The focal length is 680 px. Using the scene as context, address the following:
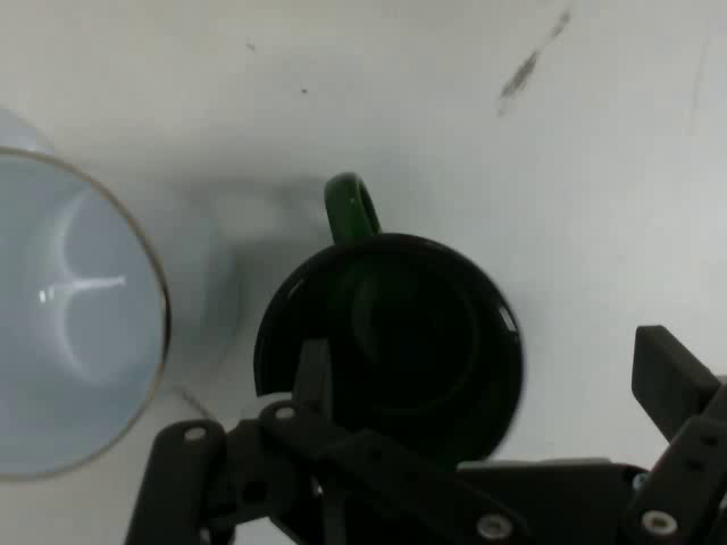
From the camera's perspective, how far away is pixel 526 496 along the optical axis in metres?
0.108

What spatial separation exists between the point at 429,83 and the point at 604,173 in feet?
0.276

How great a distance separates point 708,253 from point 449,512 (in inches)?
9.51

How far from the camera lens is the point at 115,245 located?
317mm

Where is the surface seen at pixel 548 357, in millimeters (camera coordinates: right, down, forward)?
(81, 38, 304)

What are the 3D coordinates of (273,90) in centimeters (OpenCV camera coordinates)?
(-4.2, -8.3, 31.5)

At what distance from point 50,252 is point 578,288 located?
0.775 feet

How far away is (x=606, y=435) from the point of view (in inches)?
12.02

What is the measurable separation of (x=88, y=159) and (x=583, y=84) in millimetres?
226

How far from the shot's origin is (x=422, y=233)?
0.303 metres

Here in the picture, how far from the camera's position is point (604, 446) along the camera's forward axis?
0.306 metres

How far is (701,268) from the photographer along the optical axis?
0.972 ft

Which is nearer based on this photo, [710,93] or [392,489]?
[392,489]

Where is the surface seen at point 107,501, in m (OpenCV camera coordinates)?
(-0.124, 0.111, 0.335)

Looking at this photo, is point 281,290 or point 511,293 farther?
point 511,293

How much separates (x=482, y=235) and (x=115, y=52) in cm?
18.9

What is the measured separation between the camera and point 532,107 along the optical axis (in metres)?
0.294

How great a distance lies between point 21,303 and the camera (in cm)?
30.7

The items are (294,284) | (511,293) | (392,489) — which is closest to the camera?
(392,489)

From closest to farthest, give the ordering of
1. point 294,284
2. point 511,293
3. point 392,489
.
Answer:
point 392,489
point 294,284
point 511,293

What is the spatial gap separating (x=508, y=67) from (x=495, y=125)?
0.025 metres

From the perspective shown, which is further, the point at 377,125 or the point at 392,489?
the point at 377,125

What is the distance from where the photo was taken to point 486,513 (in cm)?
9.8
